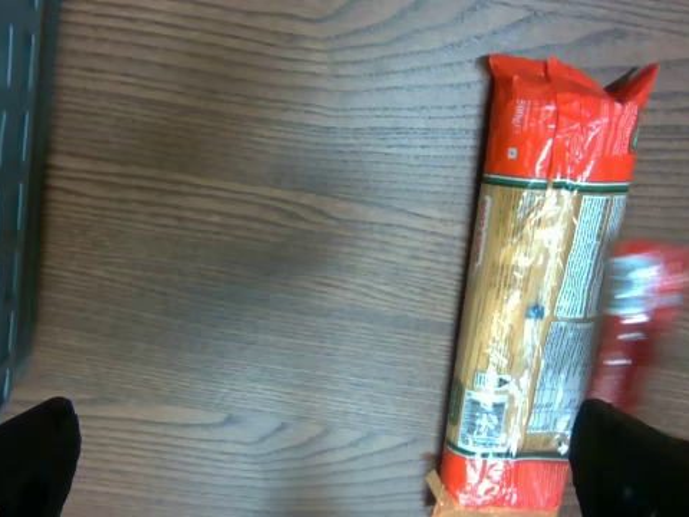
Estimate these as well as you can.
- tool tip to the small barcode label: 0.24 metres
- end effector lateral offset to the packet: 0.13 metres right
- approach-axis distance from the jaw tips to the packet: 0.17 metres
